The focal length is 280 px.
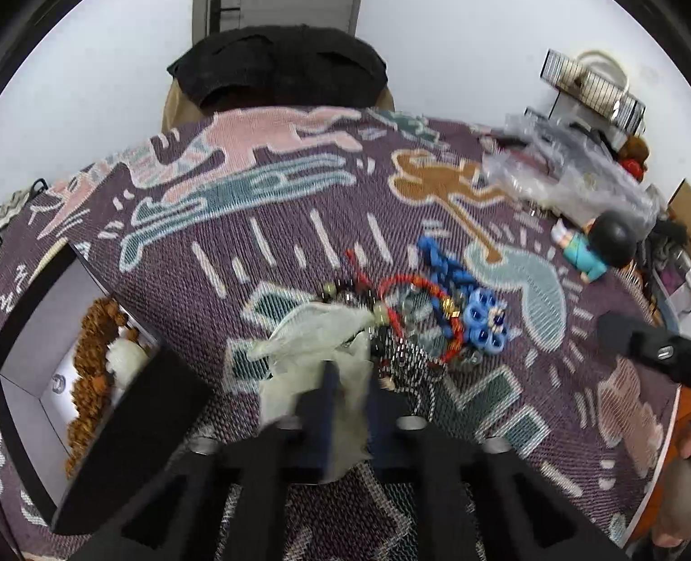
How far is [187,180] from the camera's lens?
24.2 cm

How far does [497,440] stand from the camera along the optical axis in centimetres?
6.4

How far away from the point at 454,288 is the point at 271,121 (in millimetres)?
303

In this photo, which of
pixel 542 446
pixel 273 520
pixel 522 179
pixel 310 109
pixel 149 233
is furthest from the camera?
pixel 310 109

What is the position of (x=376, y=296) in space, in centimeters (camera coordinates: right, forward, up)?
(1.9, 17.0, -1.0)

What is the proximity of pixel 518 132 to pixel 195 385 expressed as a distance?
0.450 metres

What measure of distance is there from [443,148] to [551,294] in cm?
26.0

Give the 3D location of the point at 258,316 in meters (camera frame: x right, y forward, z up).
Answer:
(-0.051, 0.157, -0.021)

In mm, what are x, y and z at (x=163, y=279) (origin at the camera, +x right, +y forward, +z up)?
(-127, 164, 2)

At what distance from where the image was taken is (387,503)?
0.100 metres

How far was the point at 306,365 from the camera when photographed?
128 millimetres

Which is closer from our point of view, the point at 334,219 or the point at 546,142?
the point at 334,219

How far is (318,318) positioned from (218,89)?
500mm

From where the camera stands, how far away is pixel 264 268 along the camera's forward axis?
0.180 metres

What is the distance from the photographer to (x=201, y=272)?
172mm

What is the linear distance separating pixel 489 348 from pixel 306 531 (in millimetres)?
140

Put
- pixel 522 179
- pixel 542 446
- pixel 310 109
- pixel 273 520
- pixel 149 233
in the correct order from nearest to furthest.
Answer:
pixel 273 520, pixel 542 446, pixel 149 233, pixel 522 179, pixel 310 109

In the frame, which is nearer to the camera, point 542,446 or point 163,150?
point 542,446

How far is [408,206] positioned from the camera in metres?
0.245

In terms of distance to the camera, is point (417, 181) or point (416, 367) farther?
point (417, 181)

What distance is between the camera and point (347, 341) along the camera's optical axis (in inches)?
5.42

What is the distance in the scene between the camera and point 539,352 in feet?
0.535

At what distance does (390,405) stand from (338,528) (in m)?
0.072
